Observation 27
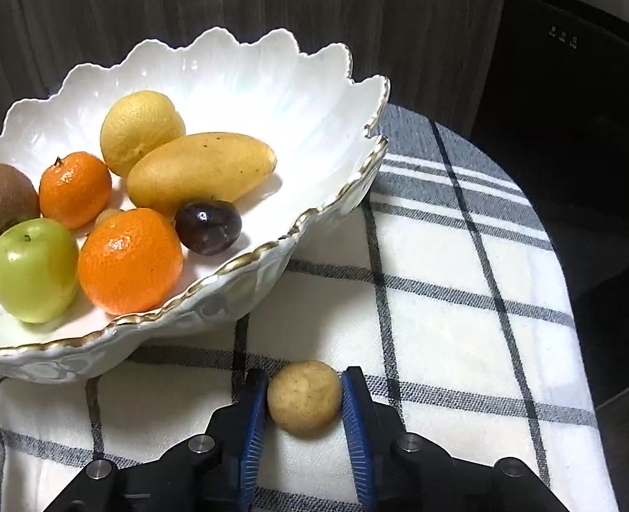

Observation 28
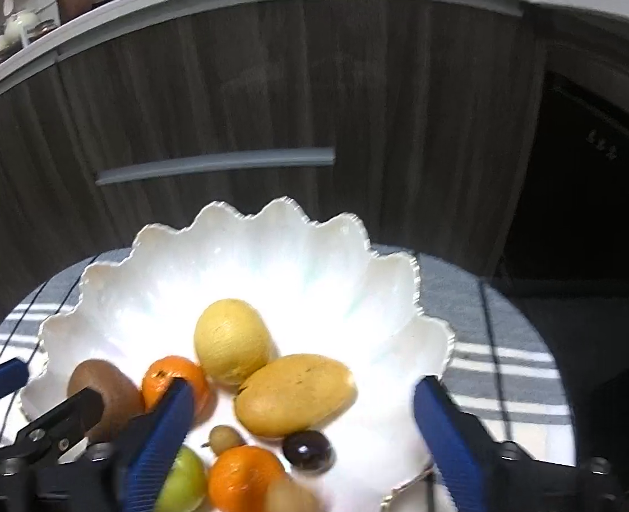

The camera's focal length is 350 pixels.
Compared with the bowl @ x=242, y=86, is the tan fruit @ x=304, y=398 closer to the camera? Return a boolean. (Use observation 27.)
True
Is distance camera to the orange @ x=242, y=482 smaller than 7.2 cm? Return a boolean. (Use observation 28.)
False
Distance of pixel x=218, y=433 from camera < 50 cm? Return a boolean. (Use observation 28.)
True
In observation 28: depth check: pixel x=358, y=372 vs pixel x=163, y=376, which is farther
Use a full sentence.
Depth comparison of pixel x=358, y=372 and pixel x=163, y=376: the farther is pixel x=358, y=372.
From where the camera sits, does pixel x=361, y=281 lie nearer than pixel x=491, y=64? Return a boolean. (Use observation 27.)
True
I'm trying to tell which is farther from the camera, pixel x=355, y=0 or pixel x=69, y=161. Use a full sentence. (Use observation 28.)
Measured from the camera, the farther of pixel x=355, y=0 and pixel x=69, y=161 is pixel x=69, y=161.
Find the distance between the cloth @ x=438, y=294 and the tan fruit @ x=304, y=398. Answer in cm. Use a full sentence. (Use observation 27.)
The distance from the cloth @ x=438, y=294 to the tan fruit @ x=304, y=398 is 8.7 cm.
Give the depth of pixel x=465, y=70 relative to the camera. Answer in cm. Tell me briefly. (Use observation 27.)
The camera's distance to pixel x=465, y=70 comes out to 60.1 cm.
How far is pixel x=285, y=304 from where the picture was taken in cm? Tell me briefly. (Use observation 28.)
The camera's distance to pixel x=285, y=304 comes out to 28.3 cm.
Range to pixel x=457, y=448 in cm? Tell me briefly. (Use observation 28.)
The camera's distance to pixel x=457, y=448 comes out to 7.7 cm.
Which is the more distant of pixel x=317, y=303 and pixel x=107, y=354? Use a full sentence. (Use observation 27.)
Ranking pixel x=317, y=303 and pixel x=107, y=354 by depth, the farther comes out as pixel x=317, y=303.
